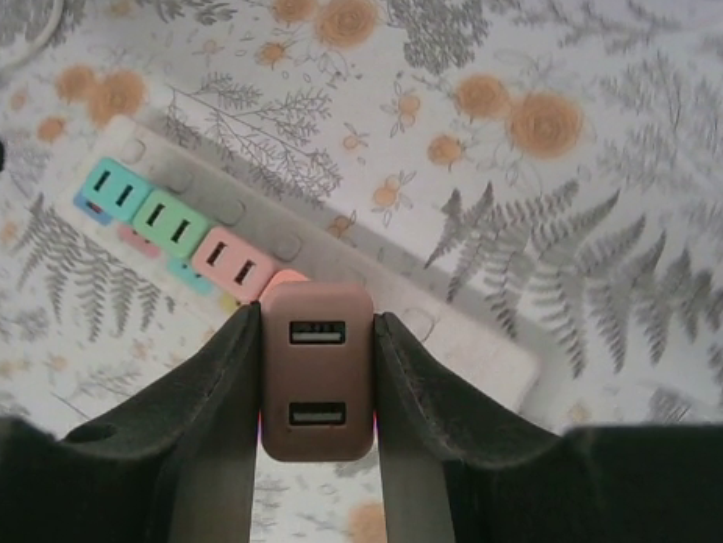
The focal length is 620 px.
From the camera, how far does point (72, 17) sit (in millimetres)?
454

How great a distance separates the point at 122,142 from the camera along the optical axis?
378 mm

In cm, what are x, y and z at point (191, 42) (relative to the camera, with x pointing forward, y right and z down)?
(42.2, -12.1, -16.2)

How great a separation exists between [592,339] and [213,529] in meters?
0.279

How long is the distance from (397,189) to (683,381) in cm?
17.8

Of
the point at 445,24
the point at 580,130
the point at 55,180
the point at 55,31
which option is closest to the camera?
the point at 580,130

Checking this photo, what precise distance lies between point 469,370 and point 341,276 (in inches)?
3.18

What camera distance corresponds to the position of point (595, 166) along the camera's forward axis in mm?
341

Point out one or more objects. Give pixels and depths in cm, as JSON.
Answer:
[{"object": "brownish-orange plug", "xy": [316, 395], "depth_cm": 13.4}]

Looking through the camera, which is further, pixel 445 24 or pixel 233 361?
pixel 445 24

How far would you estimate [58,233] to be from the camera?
16.14 inches

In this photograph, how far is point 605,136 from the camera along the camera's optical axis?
13.51 inches

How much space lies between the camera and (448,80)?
372 mm

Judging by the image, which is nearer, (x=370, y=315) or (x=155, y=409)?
(x=155, y=409)

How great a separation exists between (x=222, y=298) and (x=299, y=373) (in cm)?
21.4

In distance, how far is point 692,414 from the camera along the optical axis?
304 millimetres

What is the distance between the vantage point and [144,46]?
1.413 feet

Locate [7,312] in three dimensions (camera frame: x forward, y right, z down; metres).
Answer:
(0.404, -0.241, 0.028)
